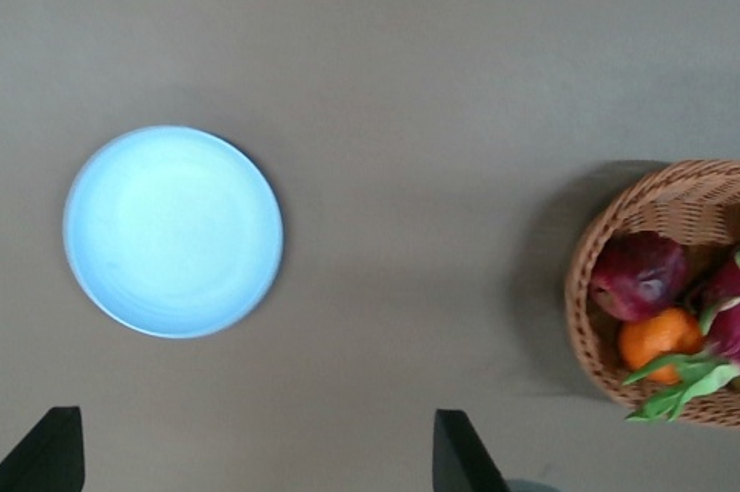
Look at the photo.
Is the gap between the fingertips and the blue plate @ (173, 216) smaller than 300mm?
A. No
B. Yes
A

